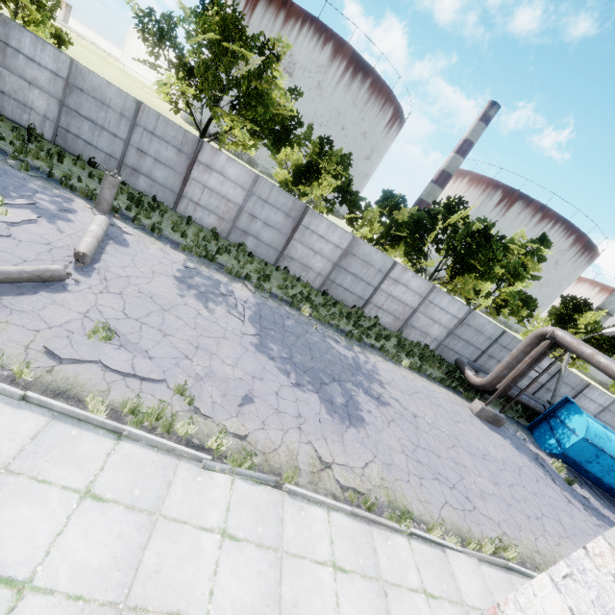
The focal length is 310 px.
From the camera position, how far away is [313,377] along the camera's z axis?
9.65 m

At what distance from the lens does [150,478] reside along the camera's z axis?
472cm

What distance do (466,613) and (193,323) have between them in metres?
8.61

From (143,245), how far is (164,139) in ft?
21.6

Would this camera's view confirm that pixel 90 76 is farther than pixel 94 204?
Yes

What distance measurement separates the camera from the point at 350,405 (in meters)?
9.49

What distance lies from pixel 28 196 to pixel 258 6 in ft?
262

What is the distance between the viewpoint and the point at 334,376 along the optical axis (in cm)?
1052

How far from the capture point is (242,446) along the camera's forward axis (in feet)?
20.1

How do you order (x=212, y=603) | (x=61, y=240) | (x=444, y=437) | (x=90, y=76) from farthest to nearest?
(x=90, y=76), (x=444, y=437), (x=61, y=240), (x=212, y=603)

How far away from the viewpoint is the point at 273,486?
574 centimetres

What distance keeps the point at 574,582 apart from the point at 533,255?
28.0 metres

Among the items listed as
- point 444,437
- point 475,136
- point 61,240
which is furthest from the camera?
point 475,136

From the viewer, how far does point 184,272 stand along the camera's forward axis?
10.9 metres

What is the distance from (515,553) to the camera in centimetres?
746

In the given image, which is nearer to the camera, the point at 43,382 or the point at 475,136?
the point at 43,382

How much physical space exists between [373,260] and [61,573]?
53.2 feet

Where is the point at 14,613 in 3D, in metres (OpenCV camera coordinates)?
(-2.89, 3.02, 3.04)

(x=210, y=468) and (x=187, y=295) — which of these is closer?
(x=210, y=468)

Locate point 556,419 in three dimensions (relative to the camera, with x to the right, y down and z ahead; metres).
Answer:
(13.06, 5.86, 16.11)

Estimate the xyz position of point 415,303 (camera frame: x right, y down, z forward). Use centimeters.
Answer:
(648, -26, 1844)

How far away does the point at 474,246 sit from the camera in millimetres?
18688

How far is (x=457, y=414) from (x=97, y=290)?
14345mm
